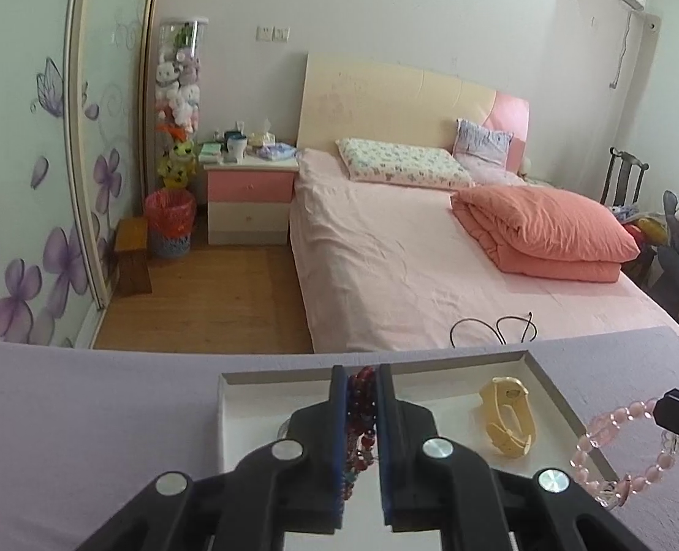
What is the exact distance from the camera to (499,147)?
2.093 meters

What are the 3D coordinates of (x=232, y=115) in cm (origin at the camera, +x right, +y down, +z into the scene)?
(-60.0, -88.7, 189.9)

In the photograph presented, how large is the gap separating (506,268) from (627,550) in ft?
4.357

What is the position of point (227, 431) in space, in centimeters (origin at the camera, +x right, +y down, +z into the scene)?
(-9.5, 12.9, 28.7)

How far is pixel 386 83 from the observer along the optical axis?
191.2 centimetres

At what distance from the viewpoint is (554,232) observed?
1.163 metres

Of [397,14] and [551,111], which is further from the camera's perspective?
[551,111]

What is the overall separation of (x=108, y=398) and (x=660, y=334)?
847 millimetres

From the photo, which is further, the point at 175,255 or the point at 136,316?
the point at 175,255

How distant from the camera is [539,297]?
3.744ft

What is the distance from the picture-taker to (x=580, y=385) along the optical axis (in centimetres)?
38.9

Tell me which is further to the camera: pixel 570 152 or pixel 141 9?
pixel 570 152

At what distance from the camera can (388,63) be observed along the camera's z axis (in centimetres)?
186.0

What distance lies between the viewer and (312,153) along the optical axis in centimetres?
196.7

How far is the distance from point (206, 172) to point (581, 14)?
2.775 meters

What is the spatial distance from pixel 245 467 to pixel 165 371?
0.305 metres

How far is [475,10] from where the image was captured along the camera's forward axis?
1.772 m

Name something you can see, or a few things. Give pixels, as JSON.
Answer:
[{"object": "dark red beaded necklace", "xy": [361, 425]}]
